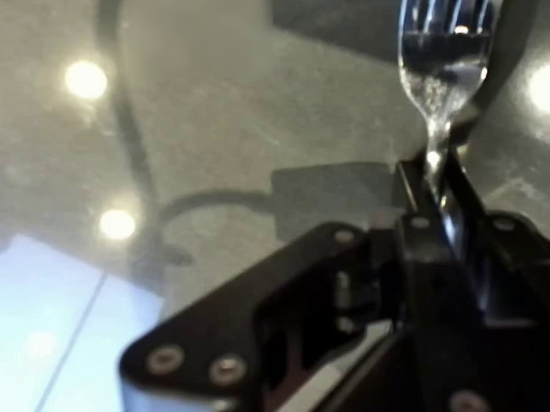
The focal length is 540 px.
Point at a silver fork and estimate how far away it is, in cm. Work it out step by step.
Pixel: (449, 18)
Opposite edges: (399, 19), (490, 43)
Size in pixels = √((490 - 399)² + (43 - 19)²) = 94 px
Physical size ≈ 2.6 cm
Distance = focal length · physical size / size in pixels = 540 · 2.6 / 94 = 14.9 cm
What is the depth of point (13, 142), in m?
0.170
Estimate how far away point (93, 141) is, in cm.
16.9
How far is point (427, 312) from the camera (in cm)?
8.9
